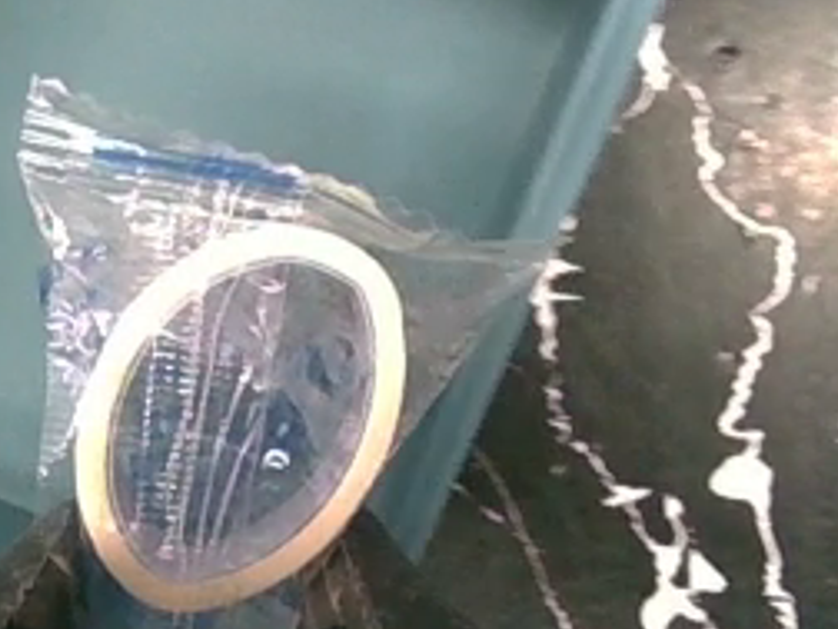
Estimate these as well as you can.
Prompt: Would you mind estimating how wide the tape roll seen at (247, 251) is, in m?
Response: Looks like 0.030 m.

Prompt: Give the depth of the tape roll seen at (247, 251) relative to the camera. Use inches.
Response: About 4.9 in.

